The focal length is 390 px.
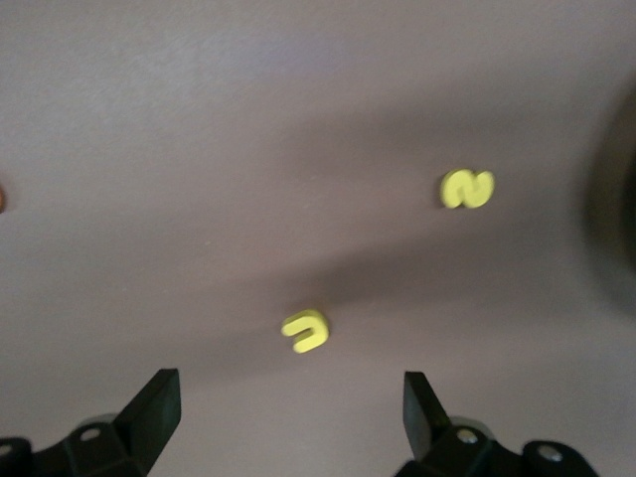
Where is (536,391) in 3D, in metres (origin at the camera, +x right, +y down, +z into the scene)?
(0.146, 0.103, 0.259)

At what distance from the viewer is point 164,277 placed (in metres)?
0.234

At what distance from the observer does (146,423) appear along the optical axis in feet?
0.395

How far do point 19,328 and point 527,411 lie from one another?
347 millimetres

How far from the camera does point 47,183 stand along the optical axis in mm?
216

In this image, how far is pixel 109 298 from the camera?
0.789 ft

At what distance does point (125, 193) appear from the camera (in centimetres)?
21.6

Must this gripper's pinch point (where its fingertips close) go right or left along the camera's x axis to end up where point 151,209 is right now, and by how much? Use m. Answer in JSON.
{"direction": "left", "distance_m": 0.086}

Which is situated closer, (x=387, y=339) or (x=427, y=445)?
(x=427, y=445)

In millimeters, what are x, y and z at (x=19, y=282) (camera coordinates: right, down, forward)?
(-188, 27, 238)

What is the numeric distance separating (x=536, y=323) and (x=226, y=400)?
212 mm

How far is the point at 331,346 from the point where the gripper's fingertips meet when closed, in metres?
0.088

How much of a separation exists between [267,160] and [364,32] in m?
0.080

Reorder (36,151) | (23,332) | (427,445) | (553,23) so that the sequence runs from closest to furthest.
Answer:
(427,445) < (553,23) < (36,151) < (23,332)

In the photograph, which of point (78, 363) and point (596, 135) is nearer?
point (596, 135)

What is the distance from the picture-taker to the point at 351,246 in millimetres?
224

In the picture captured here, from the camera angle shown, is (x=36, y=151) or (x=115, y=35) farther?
(x=36, y=151)

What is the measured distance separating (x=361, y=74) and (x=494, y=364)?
199 millimetres

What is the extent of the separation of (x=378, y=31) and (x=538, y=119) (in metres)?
0.094

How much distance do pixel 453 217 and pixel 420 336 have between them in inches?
3.16

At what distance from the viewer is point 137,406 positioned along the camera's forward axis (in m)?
0.121

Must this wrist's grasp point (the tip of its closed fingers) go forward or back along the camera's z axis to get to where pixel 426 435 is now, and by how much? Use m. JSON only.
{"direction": "back", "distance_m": 0.047}

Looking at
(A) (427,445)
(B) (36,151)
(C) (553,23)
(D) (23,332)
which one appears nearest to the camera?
(A) (427,445)

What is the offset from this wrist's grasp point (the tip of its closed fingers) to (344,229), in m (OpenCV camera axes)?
(0.024, -0.066, 0.057)

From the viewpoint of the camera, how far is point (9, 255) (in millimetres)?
232

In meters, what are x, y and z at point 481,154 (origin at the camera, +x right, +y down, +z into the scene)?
(0.086, -0.046, 0.204)

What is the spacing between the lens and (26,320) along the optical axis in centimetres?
24.8
